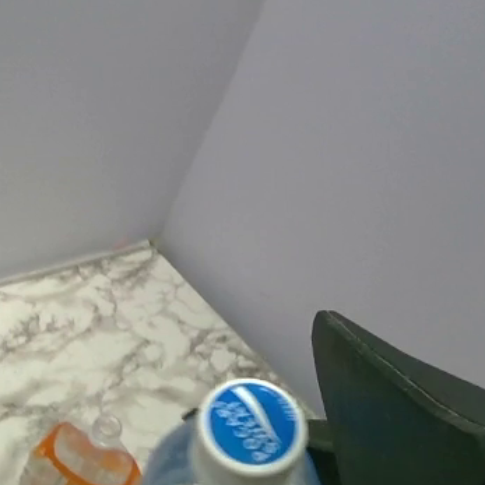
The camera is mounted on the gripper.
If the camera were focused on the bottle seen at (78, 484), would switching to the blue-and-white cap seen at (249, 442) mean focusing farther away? no
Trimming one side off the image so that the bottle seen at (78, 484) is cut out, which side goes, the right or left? left
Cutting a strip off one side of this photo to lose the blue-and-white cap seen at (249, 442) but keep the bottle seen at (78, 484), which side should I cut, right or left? right
